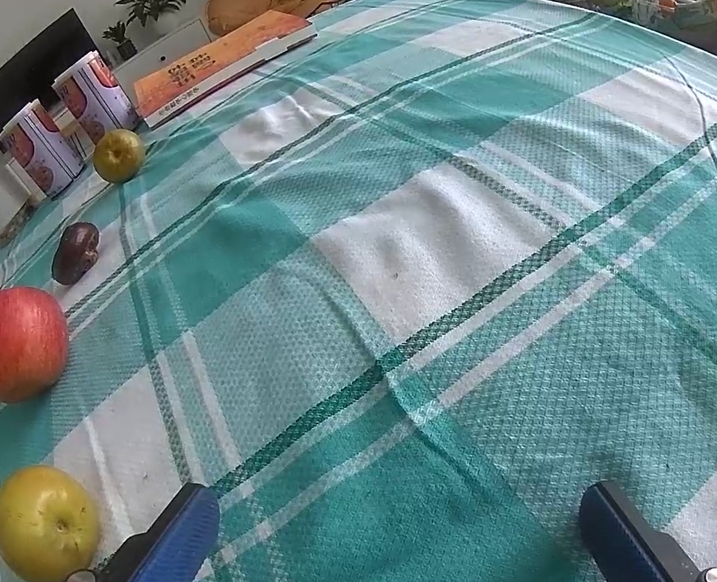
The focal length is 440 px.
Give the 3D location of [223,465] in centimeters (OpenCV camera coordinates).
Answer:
(-4.9, 5.9, 14.1)

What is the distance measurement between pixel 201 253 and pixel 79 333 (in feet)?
0.31

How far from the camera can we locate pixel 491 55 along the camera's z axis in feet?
0.92

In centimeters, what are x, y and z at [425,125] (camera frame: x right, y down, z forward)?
(3.5, -9.4, 23.4)

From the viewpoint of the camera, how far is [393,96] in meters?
0.27

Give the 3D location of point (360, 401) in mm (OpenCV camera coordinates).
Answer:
(0, 36, 139)

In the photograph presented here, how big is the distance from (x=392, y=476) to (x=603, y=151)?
0.570 feet

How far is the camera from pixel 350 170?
224 millimetres

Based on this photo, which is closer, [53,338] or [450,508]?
[450,508]

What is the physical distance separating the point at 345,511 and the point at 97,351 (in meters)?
0.17

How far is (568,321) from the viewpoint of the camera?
13.2 cm

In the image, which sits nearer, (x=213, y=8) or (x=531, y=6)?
(x=531, y=6)

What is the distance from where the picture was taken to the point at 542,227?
0.16m

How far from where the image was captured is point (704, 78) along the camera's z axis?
0.672ft

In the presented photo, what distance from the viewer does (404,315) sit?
155 mm

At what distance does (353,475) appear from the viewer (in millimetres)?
123

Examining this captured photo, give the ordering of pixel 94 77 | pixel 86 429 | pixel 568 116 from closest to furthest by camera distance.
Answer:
pixel 86 429, pixel 568 116, pixel 94 77

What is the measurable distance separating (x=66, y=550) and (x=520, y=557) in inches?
6.06

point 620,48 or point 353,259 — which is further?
point 620,48

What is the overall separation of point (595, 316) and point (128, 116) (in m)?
0.52

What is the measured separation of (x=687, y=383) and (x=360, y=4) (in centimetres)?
57.4

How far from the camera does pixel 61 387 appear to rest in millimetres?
205

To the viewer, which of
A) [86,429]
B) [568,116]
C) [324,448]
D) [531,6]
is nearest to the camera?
[324,448]
